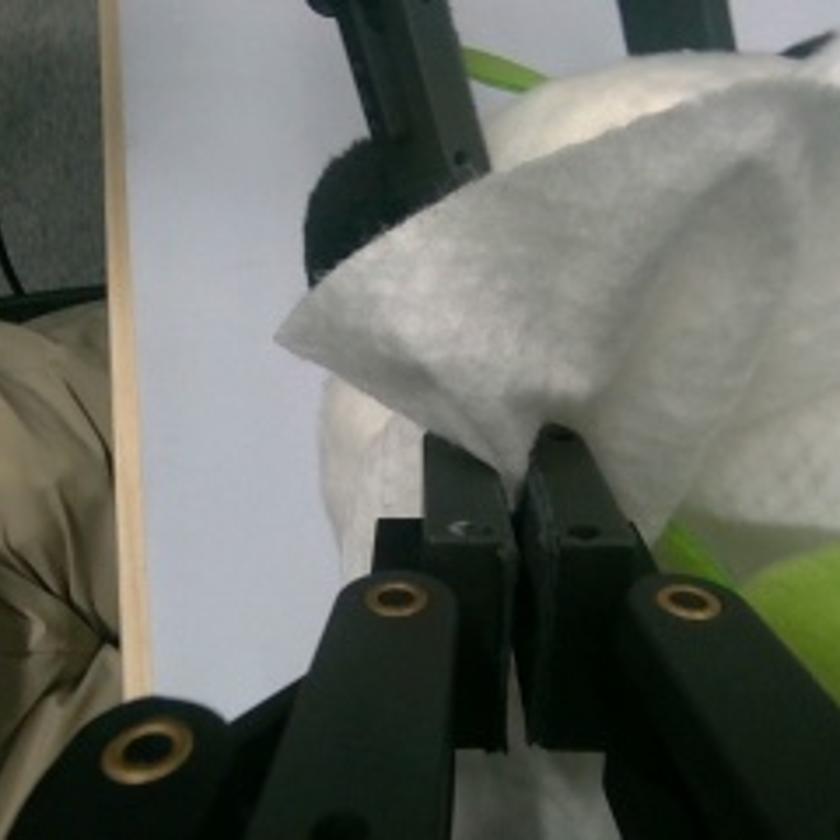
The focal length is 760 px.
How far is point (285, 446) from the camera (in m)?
0.252
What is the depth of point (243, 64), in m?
0.318
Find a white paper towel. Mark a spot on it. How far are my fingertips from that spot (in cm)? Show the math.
Where the fingertips would meet: pixel (480, 464), depth: about 11.2 cm
White paper towel: pixel (733, 285), depth: about 11.0 cm
Ahead = object depth - fingertip depth = 11.0 - 11.2 = -0.2 cm
Right of the fingertips: about 3.7 cm
Down from the fingertips: about -2.6 cm
Distance = sqrt(ahead^2 + right^2 + down^2) = sqrt((-0.2)^2 + 3.7^2 + (-2.6)^2) = 4.5 cm
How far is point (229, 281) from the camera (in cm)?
27.6
